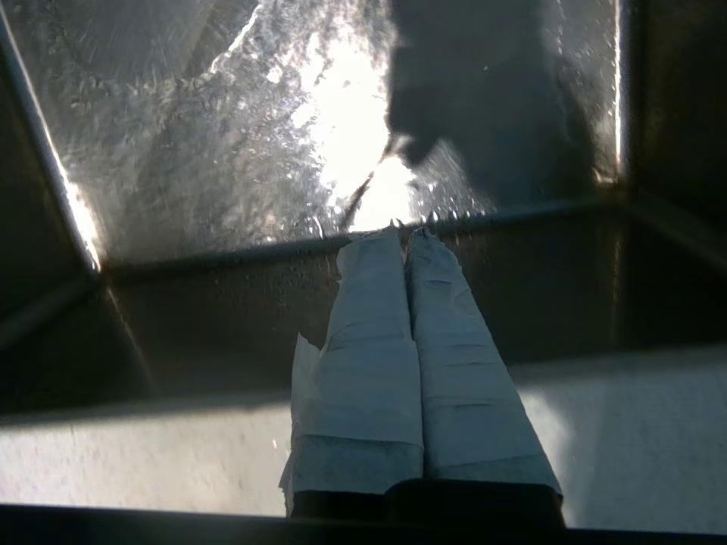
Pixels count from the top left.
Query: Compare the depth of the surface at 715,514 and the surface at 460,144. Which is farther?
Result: the surface at 460,144
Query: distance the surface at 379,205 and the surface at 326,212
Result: 4.6 cm
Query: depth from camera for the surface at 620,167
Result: 37.7 cm
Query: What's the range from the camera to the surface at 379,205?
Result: 41.0 cm
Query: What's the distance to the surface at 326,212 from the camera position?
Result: 41.8 cm
